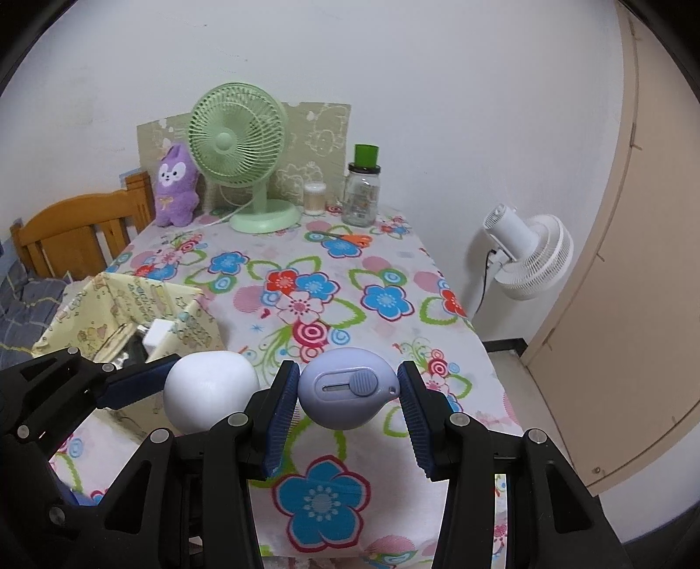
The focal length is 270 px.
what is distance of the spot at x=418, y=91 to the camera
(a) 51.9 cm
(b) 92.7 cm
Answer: (a) 51.9 cm
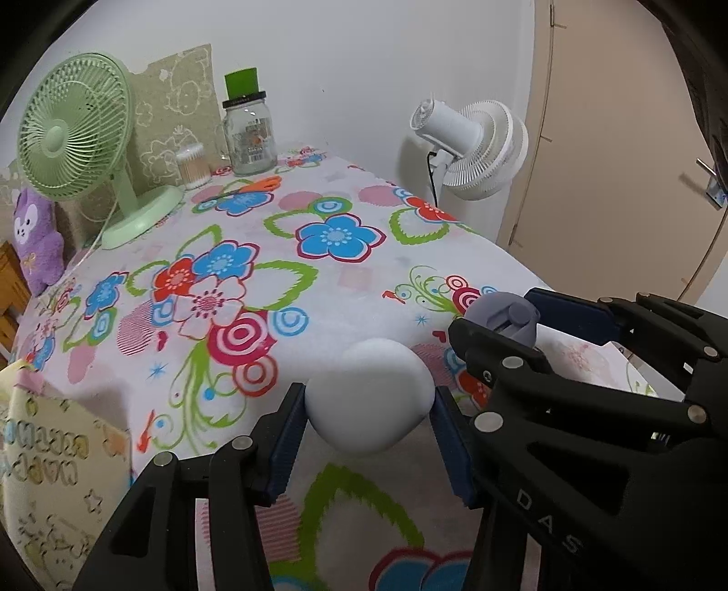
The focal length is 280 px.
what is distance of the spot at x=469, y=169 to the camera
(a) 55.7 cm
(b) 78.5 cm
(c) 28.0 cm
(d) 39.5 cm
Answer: (a) 55.7 cm
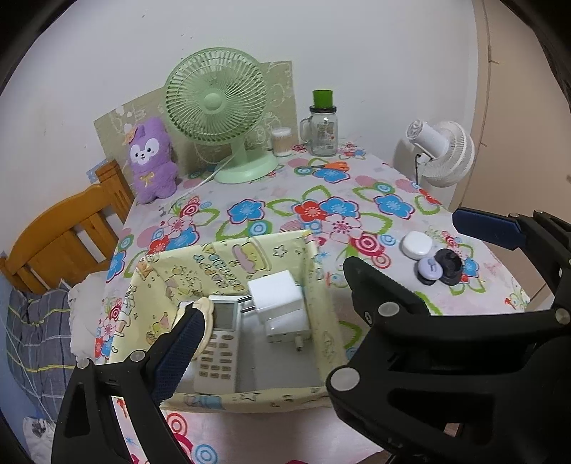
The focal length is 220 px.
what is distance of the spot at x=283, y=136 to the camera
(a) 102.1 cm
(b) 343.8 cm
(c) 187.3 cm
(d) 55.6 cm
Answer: (d) 55.6 cm
